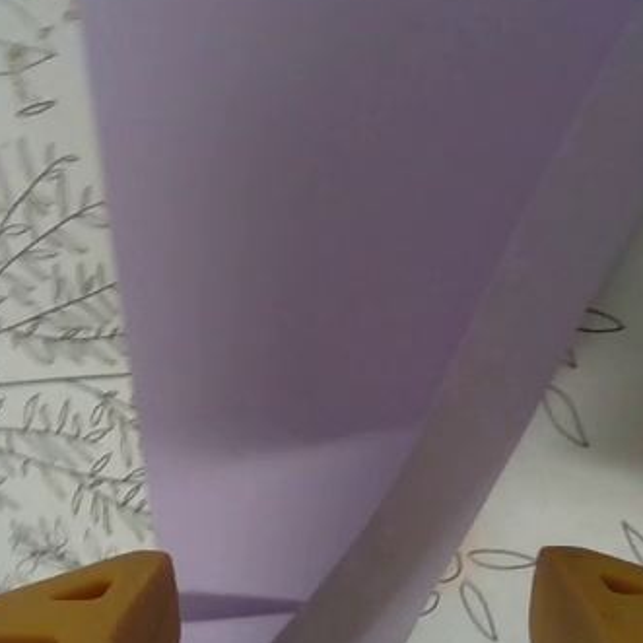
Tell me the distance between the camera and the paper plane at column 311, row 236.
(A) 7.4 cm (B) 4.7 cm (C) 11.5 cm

C

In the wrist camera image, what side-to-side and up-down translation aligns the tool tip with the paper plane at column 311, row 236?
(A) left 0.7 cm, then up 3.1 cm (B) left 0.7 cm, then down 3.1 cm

A

